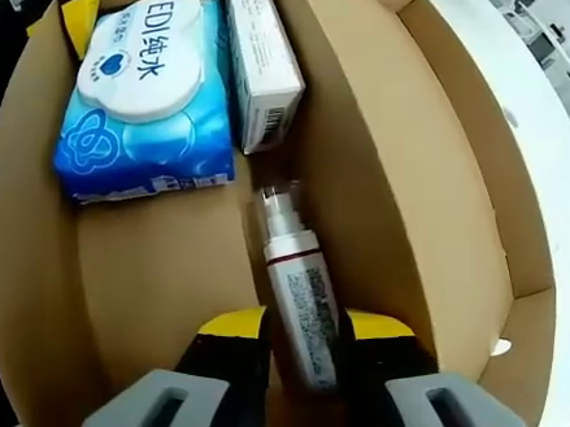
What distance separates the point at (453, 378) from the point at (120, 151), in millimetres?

155

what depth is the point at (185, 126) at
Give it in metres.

0.118

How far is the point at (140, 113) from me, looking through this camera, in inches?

4.2

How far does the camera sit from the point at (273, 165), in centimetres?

17.9

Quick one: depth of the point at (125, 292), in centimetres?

13.7

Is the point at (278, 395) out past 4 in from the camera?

yes

